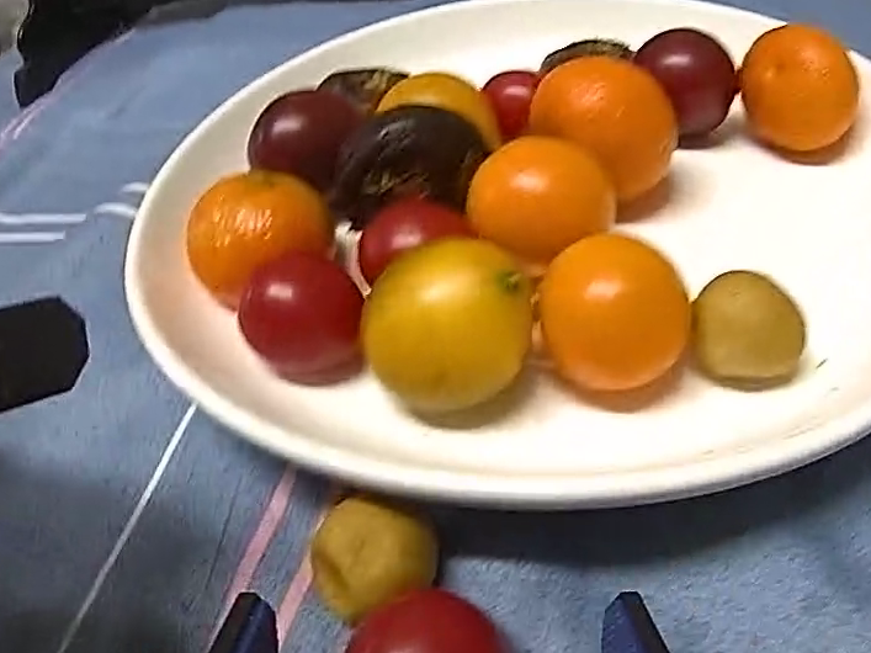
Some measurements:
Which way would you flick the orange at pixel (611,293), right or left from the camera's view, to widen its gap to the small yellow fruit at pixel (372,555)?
right
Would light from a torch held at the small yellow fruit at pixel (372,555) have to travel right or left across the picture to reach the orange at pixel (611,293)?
right
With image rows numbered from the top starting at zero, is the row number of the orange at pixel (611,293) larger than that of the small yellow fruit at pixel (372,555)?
no
